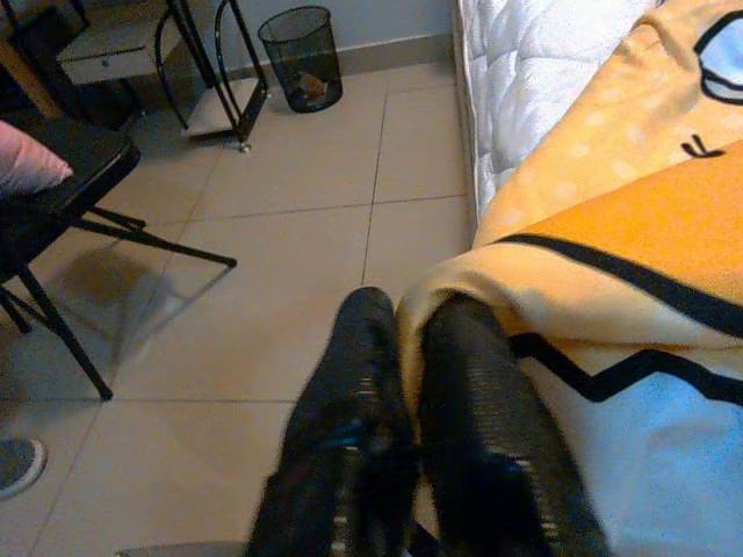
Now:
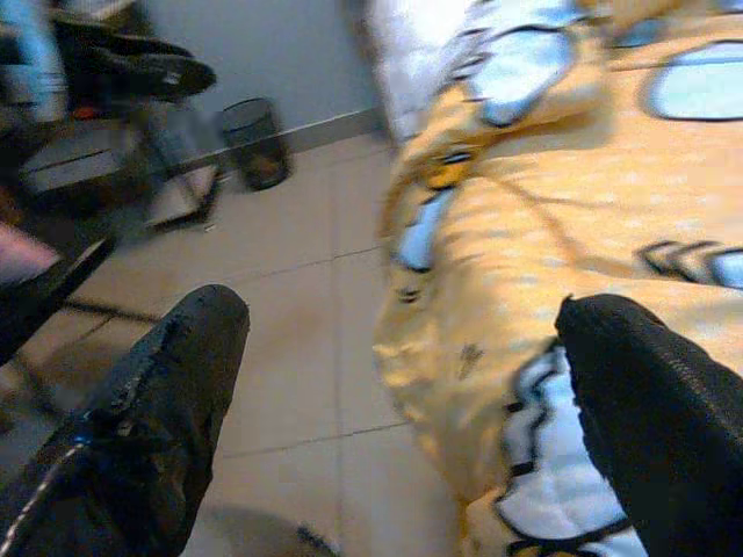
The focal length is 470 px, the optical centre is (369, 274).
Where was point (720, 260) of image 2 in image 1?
out of view
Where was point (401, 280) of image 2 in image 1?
hidden
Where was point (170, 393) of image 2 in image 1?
on the gripper
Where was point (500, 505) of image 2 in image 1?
out of view
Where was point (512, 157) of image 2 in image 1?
hidden
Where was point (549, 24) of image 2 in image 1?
out of view
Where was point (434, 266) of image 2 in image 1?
hidden
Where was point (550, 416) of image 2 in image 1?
out of view
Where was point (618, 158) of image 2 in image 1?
out of view
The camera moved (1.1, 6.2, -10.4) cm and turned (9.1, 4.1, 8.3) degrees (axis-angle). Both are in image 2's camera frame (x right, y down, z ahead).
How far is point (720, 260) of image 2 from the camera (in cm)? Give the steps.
In image 1: out of view, so can't triangulate
Depth by eye: about 24.5 cm
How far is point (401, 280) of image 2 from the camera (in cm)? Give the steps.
In image 1: hidden, so can't triangulate
Depth by eye: about 45.1 cm
